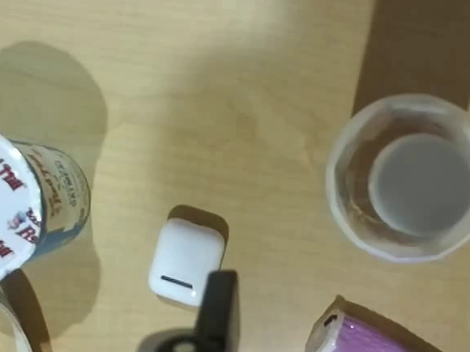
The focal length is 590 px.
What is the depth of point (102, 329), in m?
0.421
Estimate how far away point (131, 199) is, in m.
0.406
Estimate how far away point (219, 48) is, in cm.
38.4
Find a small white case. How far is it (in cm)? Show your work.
Location: (188, 252)
Opposite edges: (173, 300), (197, 224)
Size in the image = √((197 − 173)² + (300 − 224)²) = 80 px
Physical size ≈ 5.3 cm
Distance = focal length × physical size / size in the image = 590 × 5.3 / 80 = 39.1 cm
